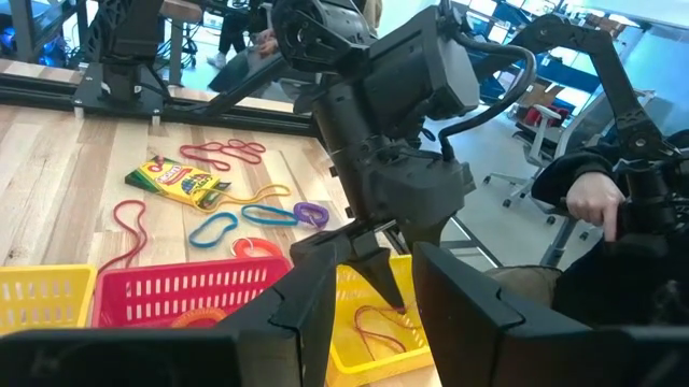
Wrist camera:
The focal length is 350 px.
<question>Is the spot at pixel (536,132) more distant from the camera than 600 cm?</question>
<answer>No</answer>
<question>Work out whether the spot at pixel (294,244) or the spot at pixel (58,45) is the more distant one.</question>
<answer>spot at pixel (58,45)</answer>
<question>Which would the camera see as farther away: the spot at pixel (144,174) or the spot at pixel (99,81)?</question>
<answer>spot at pixel (99,81)</answer>
